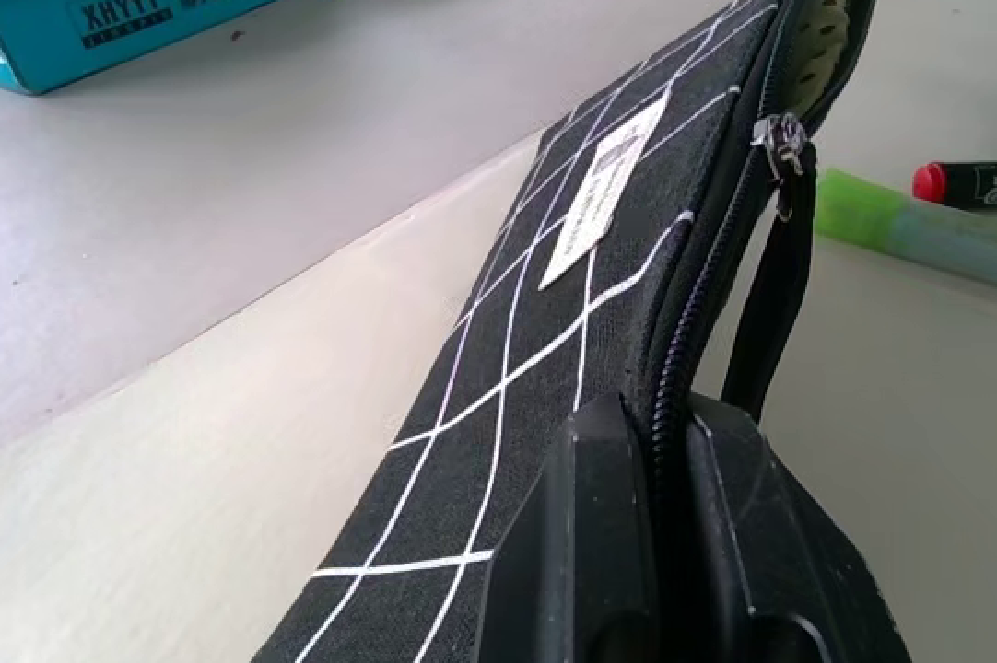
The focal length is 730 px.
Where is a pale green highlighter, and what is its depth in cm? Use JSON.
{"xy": [874, 218], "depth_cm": 26.8}
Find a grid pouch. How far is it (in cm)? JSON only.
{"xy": [603, 282], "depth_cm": 13.4}
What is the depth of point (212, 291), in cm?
25.2
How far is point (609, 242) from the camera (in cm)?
14.4
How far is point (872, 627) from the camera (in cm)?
6.1
